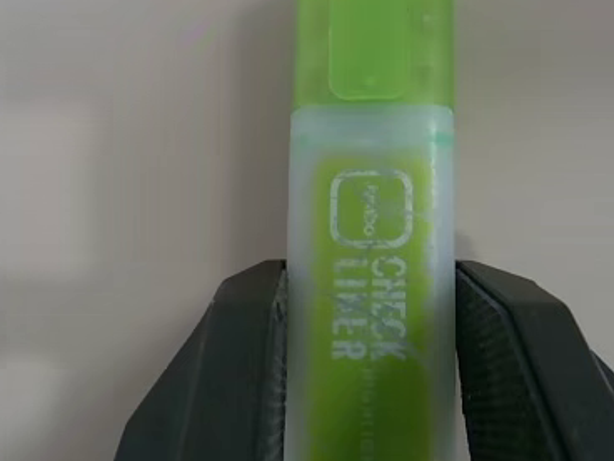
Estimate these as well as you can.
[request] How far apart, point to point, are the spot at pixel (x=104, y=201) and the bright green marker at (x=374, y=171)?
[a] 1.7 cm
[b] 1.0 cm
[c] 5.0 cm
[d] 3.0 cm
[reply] [c] 5.0 cm
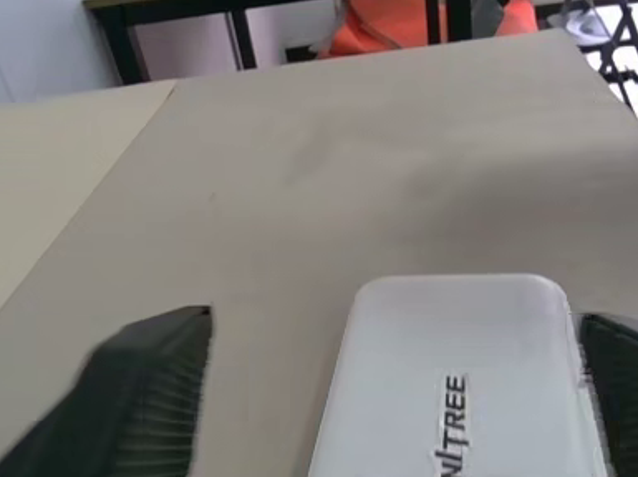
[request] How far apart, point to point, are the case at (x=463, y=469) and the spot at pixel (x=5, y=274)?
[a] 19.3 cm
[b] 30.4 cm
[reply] [b] 30.4 cm
